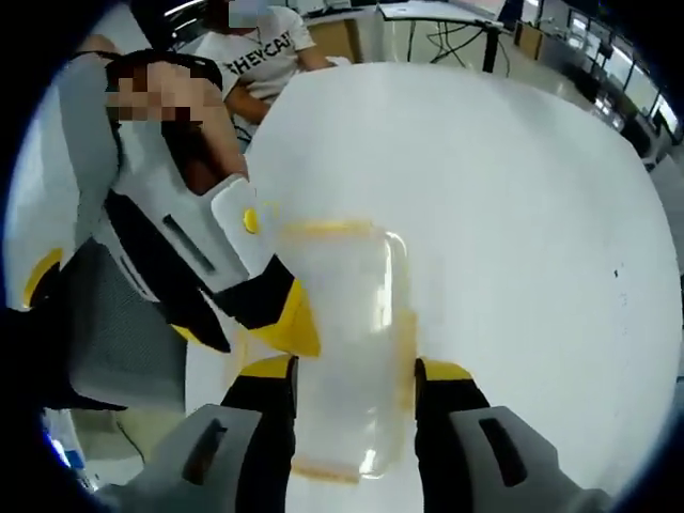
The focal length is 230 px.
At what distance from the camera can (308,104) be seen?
13.46 inches

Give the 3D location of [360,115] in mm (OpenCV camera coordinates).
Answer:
(16, -224, 302)

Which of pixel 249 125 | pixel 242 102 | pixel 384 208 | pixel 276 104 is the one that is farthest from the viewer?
pixel 249 125

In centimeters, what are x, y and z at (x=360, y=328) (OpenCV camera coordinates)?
(0.9, 6.2, 19.8)

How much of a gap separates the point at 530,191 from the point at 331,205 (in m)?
0.256

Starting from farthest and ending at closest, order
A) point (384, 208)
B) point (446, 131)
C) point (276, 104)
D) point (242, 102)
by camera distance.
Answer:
point (242, 102)
point (276, 104)
point (446, 131)
point (384, 208)

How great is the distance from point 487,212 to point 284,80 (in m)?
0.730

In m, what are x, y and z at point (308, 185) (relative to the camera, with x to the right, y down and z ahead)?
(-0.052, -0.092, 0.265)

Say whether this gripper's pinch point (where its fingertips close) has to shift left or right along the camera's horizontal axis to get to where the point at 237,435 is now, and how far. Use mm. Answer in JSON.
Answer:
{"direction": "left", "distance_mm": 42}

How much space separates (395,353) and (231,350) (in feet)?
0.564

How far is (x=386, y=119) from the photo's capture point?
0.951 feet

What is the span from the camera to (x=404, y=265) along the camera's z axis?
8.33 inches

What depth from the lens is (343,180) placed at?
0.258 m

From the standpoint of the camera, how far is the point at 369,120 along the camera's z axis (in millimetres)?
294

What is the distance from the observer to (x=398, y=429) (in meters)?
0.158

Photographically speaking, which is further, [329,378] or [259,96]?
[259,96]

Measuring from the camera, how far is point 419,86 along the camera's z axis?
0.320 meters

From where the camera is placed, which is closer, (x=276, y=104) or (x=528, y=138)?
(x=528, y=138)

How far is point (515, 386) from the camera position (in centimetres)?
15.0

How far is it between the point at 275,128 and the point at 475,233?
347 millimetres

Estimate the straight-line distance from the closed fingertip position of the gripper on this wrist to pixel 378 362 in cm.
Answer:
6.8

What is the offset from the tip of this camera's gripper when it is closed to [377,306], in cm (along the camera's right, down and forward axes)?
(1.3, -1.3, 7.5)

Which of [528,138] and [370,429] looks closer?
[370,429]

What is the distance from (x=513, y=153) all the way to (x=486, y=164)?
6.6 centimetres

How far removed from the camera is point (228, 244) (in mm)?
67

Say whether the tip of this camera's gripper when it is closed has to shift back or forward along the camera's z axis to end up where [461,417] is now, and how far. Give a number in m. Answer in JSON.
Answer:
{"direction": "back", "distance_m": 0.073}
